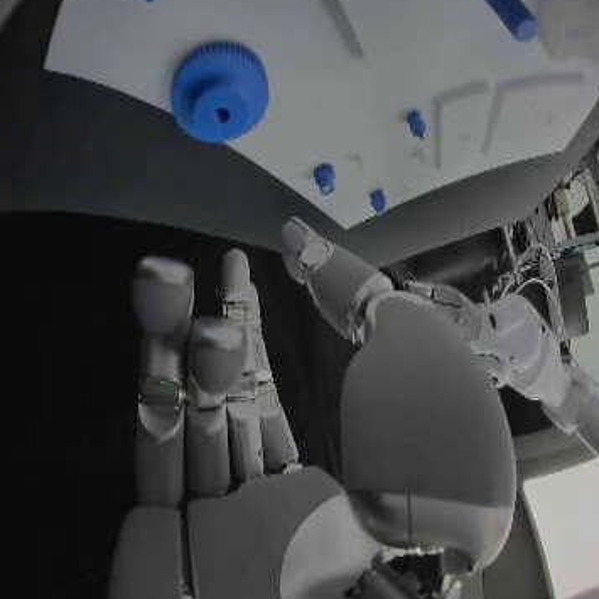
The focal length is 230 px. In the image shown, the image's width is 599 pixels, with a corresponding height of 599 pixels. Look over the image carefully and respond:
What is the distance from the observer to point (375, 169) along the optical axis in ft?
0.796

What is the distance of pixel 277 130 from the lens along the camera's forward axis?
169 millimetres

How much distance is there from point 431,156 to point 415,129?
0.263 ft

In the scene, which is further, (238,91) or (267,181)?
(267,181)

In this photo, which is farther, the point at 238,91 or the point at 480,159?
the point at 480,159

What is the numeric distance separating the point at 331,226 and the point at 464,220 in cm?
36.1

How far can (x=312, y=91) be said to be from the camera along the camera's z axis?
0.141 metres

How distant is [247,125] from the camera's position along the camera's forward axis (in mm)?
133

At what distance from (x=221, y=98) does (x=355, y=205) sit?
24.1cm

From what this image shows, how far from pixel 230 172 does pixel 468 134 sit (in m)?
0.245

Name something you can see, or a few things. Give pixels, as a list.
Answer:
- table (56, 162)

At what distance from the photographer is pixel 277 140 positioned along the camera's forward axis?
0.587ft

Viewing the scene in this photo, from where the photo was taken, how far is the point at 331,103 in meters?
0.153

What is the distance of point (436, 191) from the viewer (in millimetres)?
321

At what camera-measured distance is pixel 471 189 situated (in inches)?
12.55

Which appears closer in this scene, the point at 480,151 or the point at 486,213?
the point at 480,151

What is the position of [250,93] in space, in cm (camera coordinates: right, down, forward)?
(-2.9, -9.9, 11.6)

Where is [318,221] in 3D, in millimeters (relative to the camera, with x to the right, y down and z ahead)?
(29, -98, 353)
